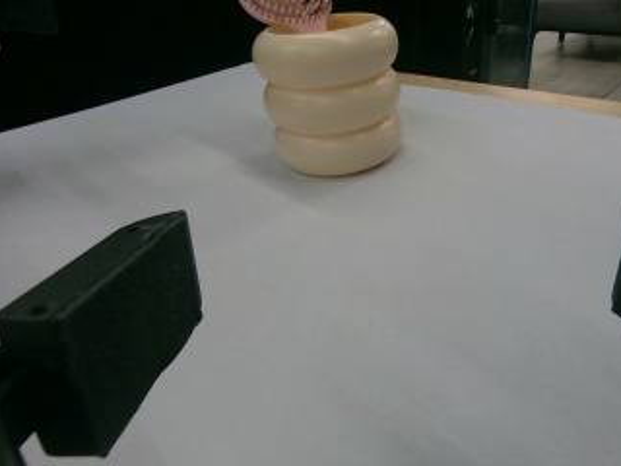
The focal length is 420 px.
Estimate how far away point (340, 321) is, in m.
0.195
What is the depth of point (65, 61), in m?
0.675
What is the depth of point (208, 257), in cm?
24.6
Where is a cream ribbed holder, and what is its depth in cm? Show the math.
Pixel: (332, 92)
Endpoints: (322, 34), (350, 173)
Apparent size = √((350 − 322)² + (173 − 34)²) = 142 px
True size ≈ 9.4 cm
Distance from the camera = focal length × true size ÷ apparent size = 420 × 9.4 ÷ 142 = 27.8 cm
